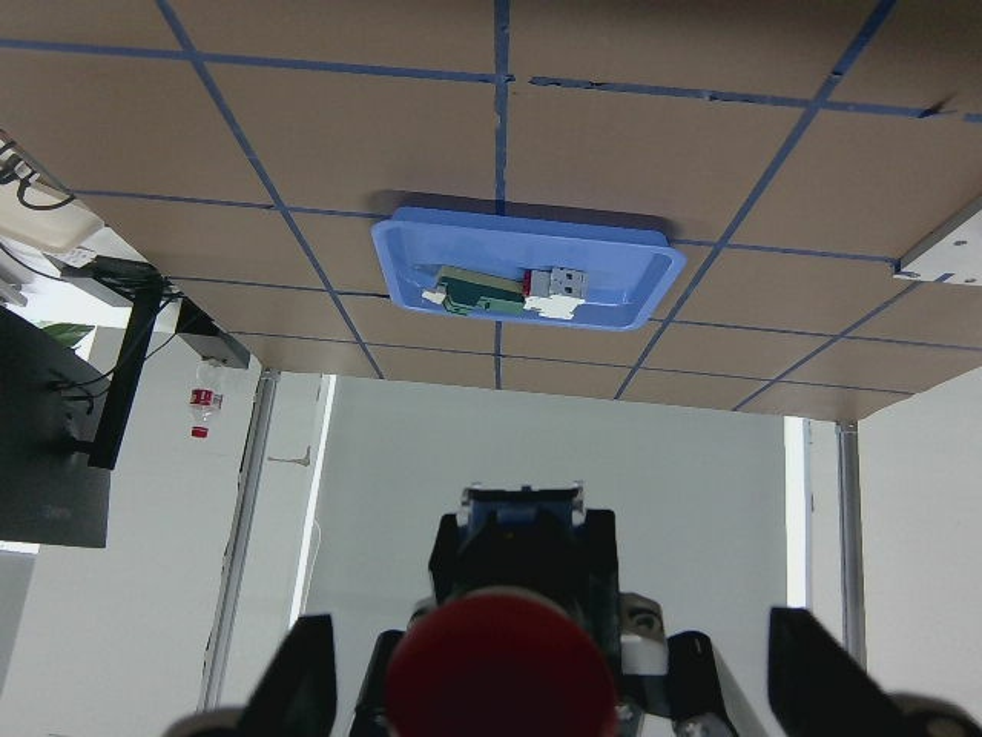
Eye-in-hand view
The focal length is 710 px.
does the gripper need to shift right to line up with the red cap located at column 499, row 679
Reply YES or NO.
NO
